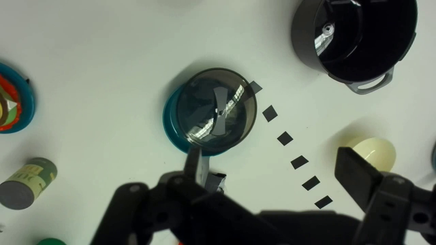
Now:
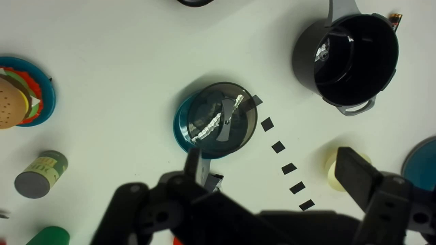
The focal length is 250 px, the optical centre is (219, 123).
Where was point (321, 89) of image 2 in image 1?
[328, 67]
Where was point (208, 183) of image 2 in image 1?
[210, 183]
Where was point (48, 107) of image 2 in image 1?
[28, 111]
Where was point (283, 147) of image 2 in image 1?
[291, 139]
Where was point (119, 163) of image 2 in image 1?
[111, 167]
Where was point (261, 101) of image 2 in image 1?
[260, 88]
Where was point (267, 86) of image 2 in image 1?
[265, 70]
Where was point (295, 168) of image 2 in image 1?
[307, 161]
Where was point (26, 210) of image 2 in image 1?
[20, 222]
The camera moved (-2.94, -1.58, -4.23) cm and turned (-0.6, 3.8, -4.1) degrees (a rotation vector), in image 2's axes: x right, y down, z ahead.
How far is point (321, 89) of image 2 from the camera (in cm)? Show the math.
Match in image 1: (328, 67)
Lens distortion: small
With the camera's turn undone = (328, 67) rotated by (0.6, -3.8, 4.1) degrees = (313, 73)
Shift in y = 73 - 89 = -16 px
Pixels from centre = 73 - 123 = -50 px
Depth = (focal length * move down - pixels from centre * move ahead) / shift = (250 * (-1.58) - (-50) * (-4.23)) / (-16) = (-395 - 211.5) / (-16) = -606.5 / (-16) = 37.9 cm
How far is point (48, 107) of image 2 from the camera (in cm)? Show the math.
Match in image 1: (28, 111)
Lens distortion: small
With the camera's turn undone = (28, 111) rotated by (0.6, -3.8, 4.1) degrees = (2, 93)
Shift in x = 2 - 48 = -46 px
Pixels from centre = 2 - 219 = -217 px
Depth = (focal length * move right - pixels from centre * move ahead) / shift = (250 * (-2.94) - (-217) * (-4.23)) / (-46) = (-735 - 917.91) / (-46) = -1652.91 / (-46) = 35.9 cm
